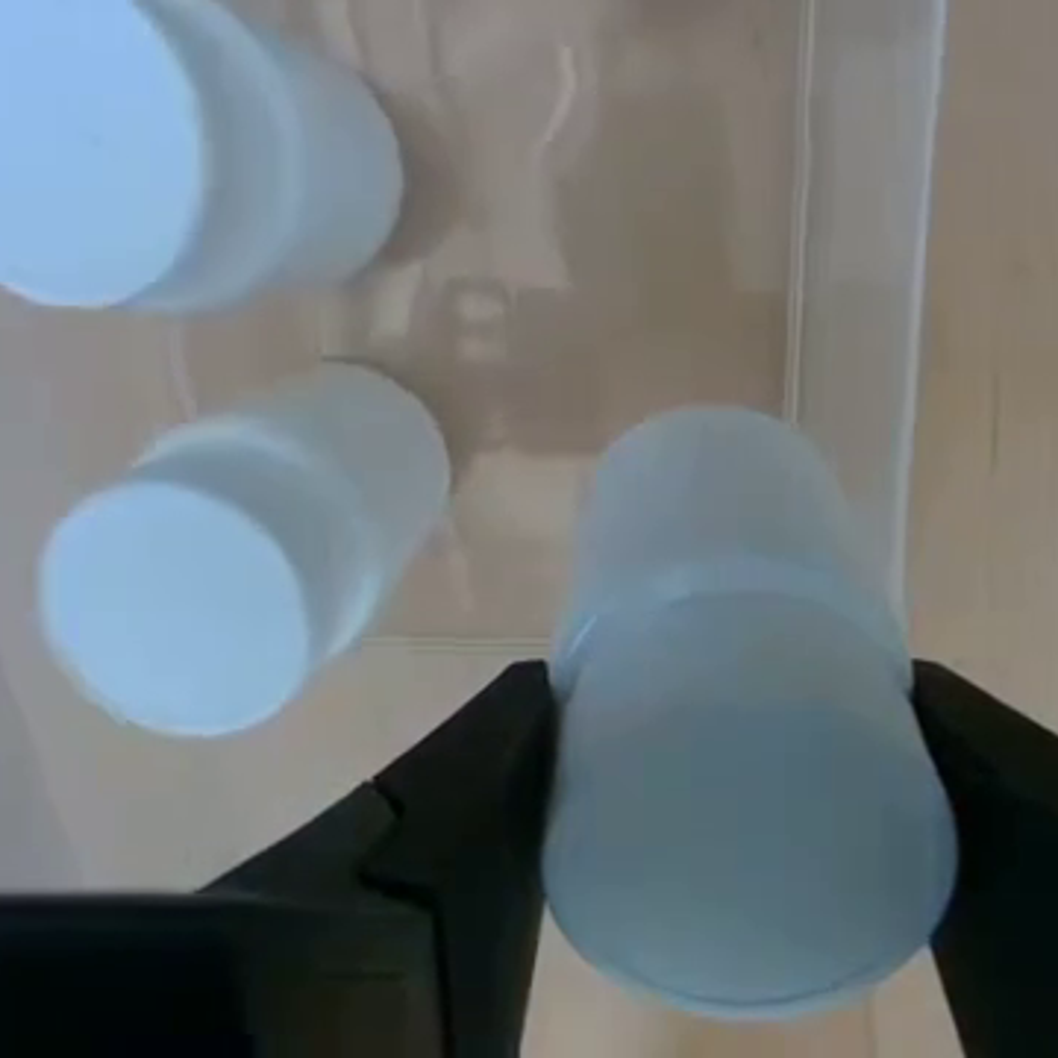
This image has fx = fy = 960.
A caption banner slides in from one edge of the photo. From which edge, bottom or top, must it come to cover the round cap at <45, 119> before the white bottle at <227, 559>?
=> Top.
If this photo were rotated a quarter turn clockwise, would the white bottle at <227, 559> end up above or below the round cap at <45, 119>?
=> Below.
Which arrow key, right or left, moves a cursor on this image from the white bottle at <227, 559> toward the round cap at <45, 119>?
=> Left.
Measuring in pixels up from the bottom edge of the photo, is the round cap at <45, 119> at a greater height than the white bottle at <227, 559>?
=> Yes.
